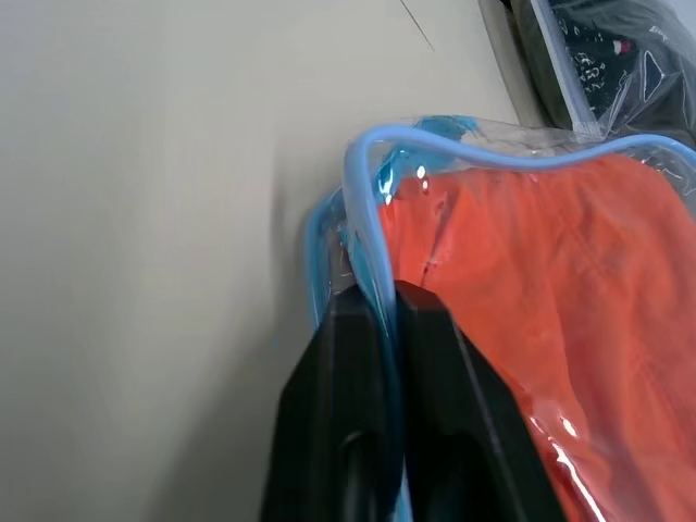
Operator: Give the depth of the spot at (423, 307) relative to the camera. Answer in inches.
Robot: 2.9 inches
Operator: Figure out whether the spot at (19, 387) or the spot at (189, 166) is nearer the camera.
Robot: the spot at (19, 387)
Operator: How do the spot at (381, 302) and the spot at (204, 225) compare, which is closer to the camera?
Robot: the spot at (381, 302)
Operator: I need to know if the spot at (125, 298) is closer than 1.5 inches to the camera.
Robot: no
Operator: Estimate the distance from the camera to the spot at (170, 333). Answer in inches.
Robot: 3.6 inches
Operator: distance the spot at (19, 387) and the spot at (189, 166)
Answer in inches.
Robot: 2.5 inches
